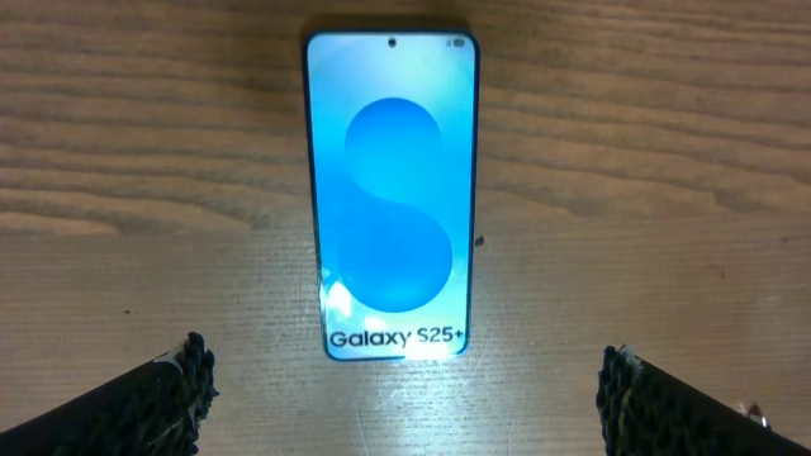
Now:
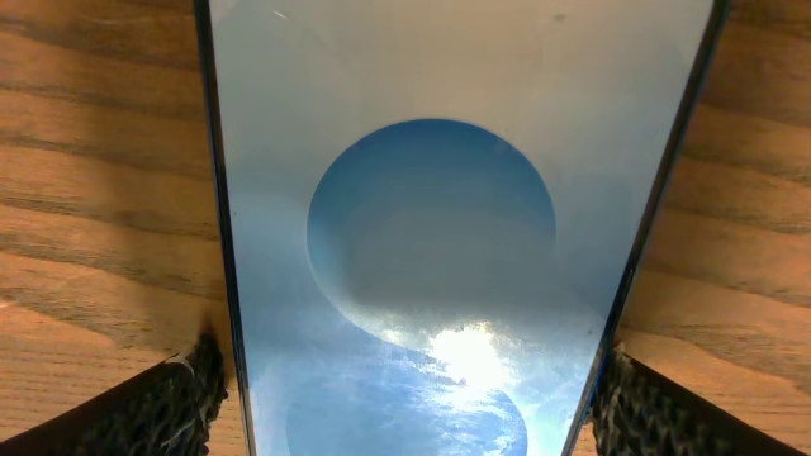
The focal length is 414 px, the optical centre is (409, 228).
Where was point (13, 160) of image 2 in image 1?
[216, 136]
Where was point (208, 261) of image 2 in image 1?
[297, 175]
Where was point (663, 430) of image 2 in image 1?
on the gripper
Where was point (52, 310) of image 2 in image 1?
[222, 210]
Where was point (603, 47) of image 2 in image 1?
[444, 69]
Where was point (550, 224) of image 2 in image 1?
[439, 137]
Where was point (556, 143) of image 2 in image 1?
[435, 104]
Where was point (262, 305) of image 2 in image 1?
[325, 188]
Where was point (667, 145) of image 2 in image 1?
[477, 102]
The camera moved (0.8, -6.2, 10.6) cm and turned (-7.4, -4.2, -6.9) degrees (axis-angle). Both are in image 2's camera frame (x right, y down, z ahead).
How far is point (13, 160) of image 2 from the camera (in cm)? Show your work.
Same point in image 1: (216, 136)
Lens distortion: small
Without the rotation = (216, 136) rotated by (7.4, 4.2, 6.9) degrees = (260, 60)
Shift in x = 260 − 13 = 247 px
Pixels from centre = 260 − 409 = -149 px
Depth = (focal length × move right − pixels from centre × move ahead) / shift = (414 × 0.8 − (-149) × 10.6) / 247 = (331.2 − (-1579.4)) / 247 = 1910.6 / 247 = 7.7 cm
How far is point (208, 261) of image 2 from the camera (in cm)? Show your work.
Same point in image 1: (297, 175)
Lens distortion: small
Without the rotation = (297, 175) rotated by (7.4, 4.2, 6.9) degrees = (337, 109)
Shift in y = 109 − 261 = -152 px
Pixels from centre = 109 − 228 = -119 px
Depth = (focal length × move down − pixels from centre × move ahead) / shift = (414 × (-6.2) − (-119) × 10.6) / (-152) = (-2566.8 − (-1261.4)) / (-152) = -1305.4 / (-152) = 8.6 cm
